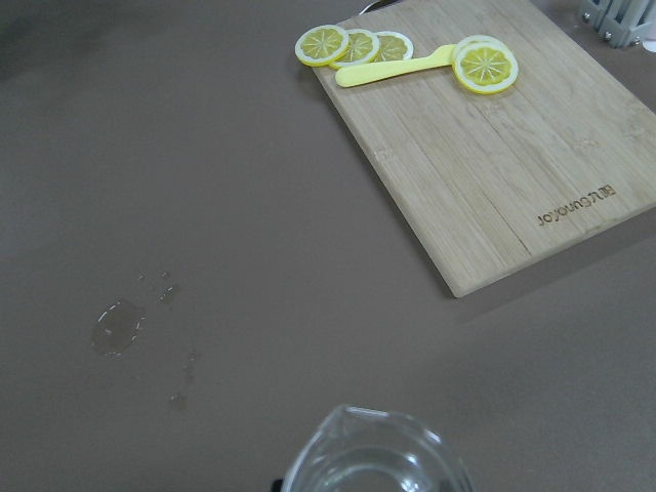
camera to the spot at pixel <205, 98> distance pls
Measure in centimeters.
50.9 cm
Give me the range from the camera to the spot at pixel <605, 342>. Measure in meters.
0.344 m
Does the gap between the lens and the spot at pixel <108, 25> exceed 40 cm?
Yes
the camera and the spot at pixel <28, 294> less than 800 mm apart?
Yes
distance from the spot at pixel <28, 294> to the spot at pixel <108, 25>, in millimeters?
363 mm
